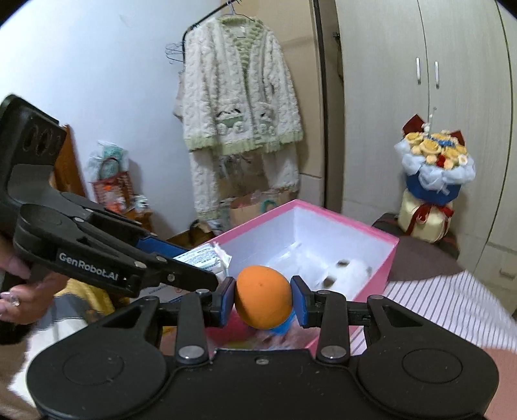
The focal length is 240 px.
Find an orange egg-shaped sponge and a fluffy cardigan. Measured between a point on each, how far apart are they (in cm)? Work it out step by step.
Orange egg-shaped sponge: pixel (262, 292), depth: about 12.6 cm
Fluffy cardigan: pixel (239, 101), depth: about 90.6 cm
Gap across the image: about 57.4 cm
Depth gap = 90.6 - 12.6 = 78.0 cm
Distance = sqrt(gap across the image^2 + depth gap^2) = sqrt(57.4^2 + 78.0^2) = 96.8 cm
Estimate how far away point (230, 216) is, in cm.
127.9
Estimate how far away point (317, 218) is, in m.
0.414
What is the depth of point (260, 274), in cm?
13.3
